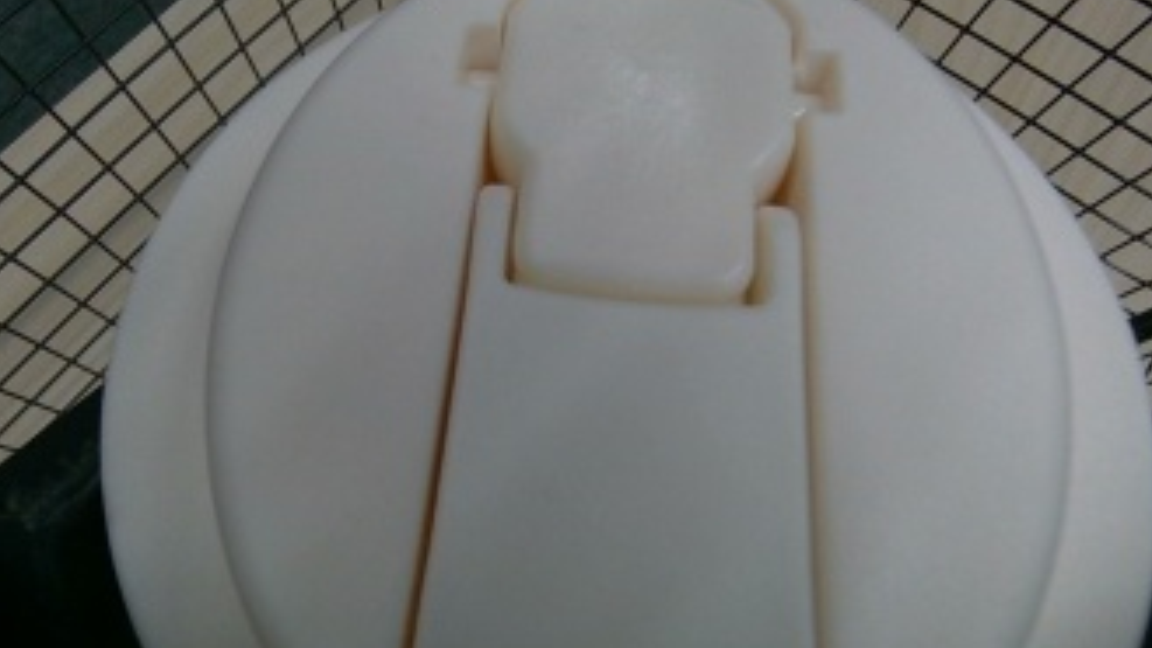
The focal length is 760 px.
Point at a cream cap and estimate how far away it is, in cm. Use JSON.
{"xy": [646, 390], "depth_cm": 5.7}
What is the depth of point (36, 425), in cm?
24.6
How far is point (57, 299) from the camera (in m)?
0.26
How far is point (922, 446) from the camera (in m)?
0.06
